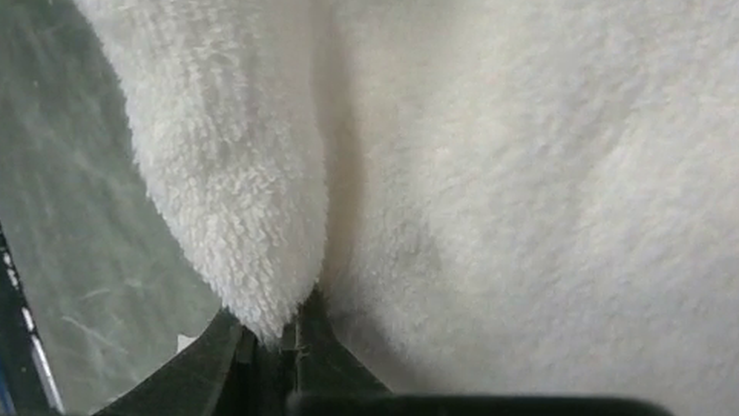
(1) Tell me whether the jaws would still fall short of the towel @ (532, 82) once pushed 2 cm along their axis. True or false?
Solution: False.
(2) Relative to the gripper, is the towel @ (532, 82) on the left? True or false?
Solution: False.
